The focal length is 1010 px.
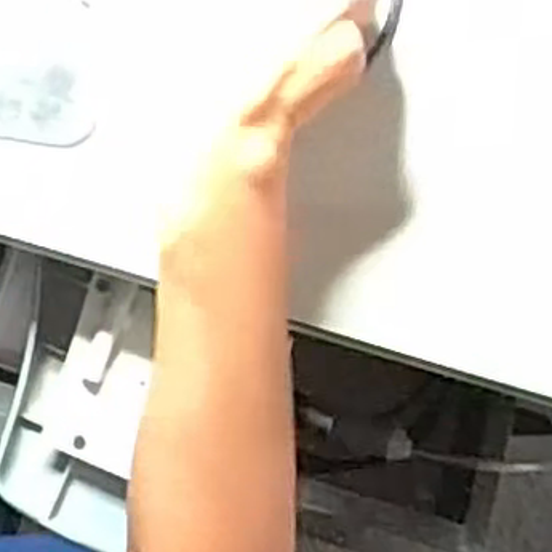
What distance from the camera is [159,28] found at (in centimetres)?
53.7

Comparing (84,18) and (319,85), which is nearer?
(319,85)

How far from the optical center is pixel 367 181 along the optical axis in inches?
21.84

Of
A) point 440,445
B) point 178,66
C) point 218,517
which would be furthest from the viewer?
point 440,445

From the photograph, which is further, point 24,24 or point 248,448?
point 24,24

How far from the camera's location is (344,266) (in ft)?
1.795

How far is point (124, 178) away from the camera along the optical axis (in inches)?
20.81

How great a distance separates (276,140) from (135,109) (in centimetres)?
10.3

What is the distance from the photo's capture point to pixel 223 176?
0.458 m

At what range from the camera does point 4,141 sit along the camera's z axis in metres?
0.526

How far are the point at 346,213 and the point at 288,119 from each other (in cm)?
9.7

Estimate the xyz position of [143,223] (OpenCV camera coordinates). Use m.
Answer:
(-0.070, -0.028, 0.528)

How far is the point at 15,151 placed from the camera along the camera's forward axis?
528 millimetres

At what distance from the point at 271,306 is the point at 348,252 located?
0.088 m

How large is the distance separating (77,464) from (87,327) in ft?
0.262

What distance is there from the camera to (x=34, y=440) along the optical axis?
0.588 metres

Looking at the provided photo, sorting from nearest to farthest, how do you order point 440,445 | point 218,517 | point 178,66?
point 218,517
point 178,66
point 440,445

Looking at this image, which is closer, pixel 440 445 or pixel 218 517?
pixel 218 517

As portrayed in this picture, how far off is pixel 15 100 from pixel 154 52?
3.16 inches

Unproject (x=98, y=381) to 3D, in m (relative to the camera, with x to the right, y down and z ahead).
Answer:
(-0.101, 0.060, 0.579)

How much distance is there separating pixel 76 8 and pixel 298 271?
7.47 inches

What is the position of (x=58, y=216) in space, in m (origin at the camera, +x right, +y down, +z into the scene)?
(-0.116, -0.031, 0.530)

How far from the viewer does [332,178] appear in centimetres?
55.3
